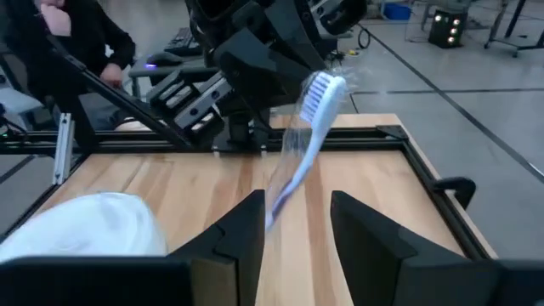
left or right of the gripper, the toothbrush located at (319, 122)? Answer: Right.
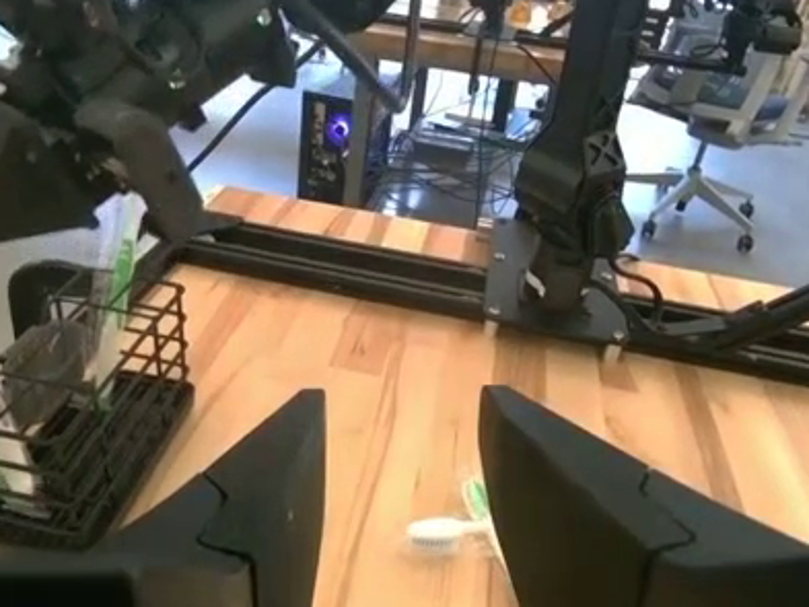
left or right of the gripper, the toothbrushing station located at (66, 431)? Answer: Left.
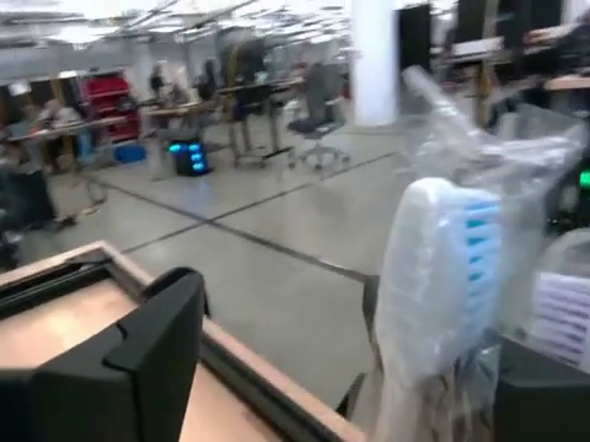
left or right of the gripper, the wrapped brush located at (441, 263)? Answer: Right.
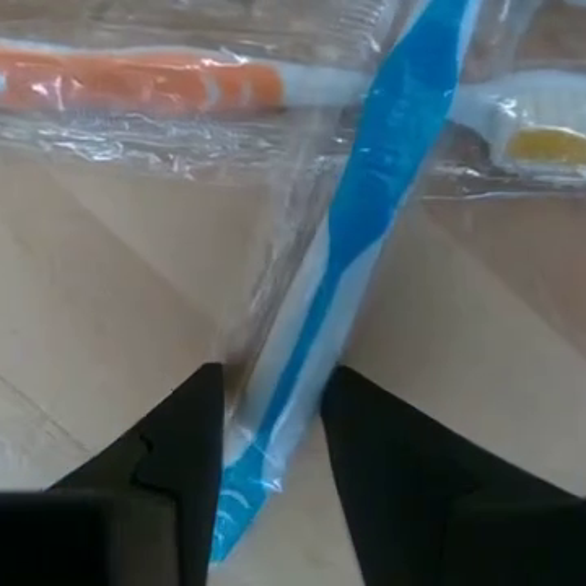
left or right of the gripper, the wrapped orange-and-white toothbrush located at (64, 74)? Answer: Left.
